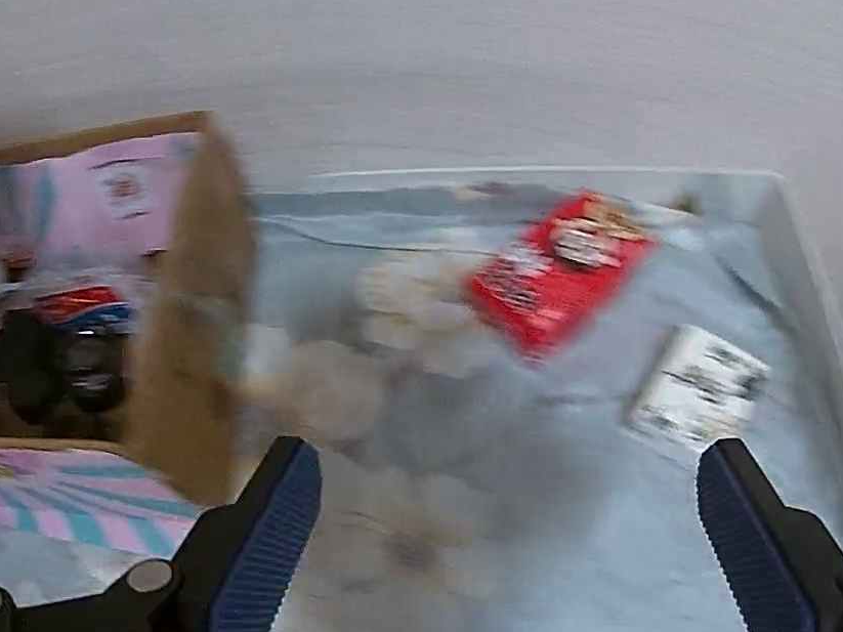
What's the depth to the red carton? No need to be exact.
Roughly 0.29 m.

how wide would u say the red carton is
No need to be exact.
Roughly 0.05 m.

